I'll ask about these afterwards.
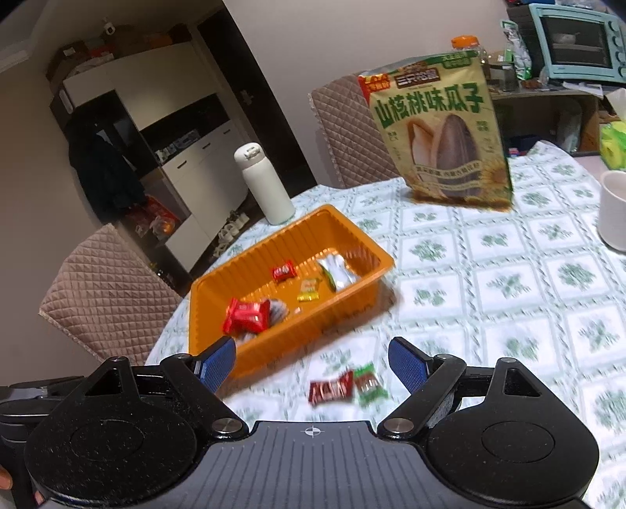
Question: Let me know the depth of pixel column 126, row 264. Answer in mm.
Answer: 903 millimeters.

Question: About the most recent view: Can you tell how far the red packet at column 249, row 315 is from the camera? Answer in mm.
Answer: 369 millimeters.

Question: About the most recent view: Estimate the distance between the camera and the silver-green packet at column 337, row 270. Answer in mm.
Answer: I'd say 404 millimeters.

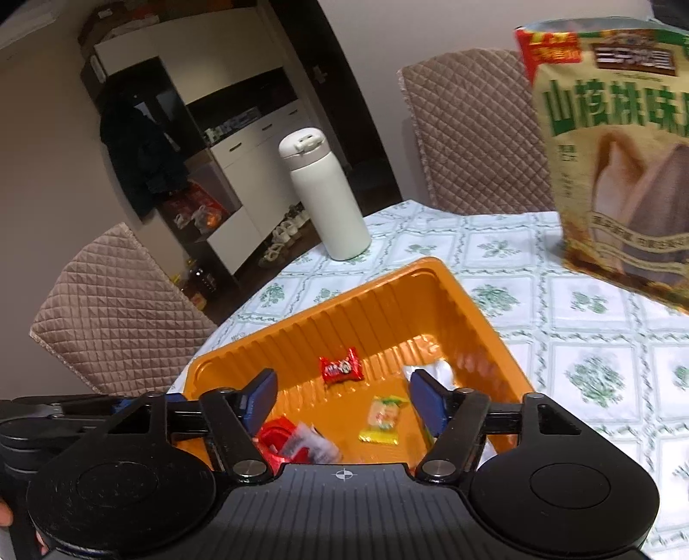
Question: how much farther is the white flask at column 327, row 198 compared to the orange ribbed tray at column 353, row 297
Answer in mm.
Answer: by 115 millimeters

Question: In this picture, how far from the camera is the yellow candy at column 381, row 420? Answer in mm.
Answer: 241 millimeters from the camera.

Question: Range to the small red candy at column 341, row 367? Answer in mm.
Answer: 288 millimeters from the camera.

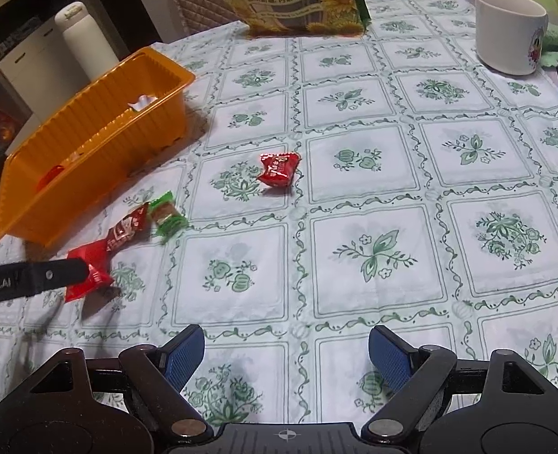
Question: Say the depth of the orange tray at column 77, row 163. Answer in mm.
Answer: Maybe 266 millimeters.

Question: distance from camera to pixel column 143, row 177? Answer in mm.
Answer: I'd estimate 323 millimeters.

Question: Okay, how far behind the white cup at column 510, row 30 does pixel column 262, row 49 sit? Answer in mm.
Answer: About 189 millimeters further away.

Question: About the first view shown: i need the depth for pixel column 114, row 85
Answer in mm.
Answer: About 1538 millimeters.

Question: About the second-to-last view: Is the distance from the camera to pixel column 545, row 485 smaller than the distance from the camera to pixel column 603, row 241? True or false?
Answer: true

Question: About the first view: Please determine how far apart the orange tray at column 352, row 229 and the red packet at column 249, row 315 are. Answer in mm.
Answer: It comes to 179 millimeters.

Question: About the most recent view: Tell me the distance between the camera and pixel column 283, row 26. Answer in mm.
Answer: Looks like 420 millimeters.

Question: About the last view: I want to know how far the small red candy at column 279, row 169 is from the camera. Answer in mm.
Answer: The camera is 253 millimeters from the small red candy at column 279, row 169.

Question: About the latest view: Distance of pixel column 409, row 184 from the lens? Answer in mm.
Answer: I'd estimate 235 millimeters.

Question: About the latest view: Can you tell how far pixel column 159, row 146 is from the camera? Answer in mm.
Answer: 334 millimeters.

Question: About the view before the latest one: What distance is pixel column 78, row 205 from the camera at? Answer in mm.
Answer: Roughly 1399 millimeters.

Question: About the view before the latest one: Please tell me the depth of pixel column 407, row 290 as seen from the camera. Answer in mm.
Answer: About 283 millimeters from the camera.

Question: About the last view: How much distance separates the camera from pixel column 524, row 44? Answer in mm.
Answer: Estimated at 238 millimeters.

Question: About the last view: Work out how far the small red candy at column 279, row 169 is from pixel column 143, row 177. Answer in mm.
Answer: 155 millimeters or so.

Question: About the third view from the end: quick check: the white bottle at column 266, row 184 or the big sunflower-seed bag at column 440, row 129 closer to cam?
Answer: The big sunflower-seed bag, by the look of it.

